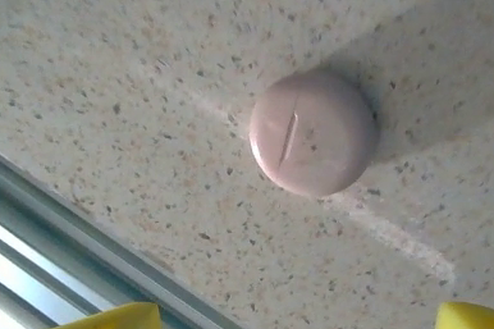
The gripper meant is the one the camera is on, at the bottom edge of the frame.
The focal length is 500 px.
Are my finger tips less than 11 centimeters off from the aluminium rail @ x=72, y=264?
no
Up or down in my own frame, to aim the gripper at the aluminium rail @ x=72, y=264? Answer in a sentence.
In the gripper's frame, pointing straight at the aluminium rail @ x=72, y=264 requires the gripper to move down.
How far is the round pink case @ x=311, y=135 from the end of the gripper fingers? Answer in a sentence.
Measured at the fingertips, my distance to the round pink case @ x=311, y=135 is 10.1 centimeters.
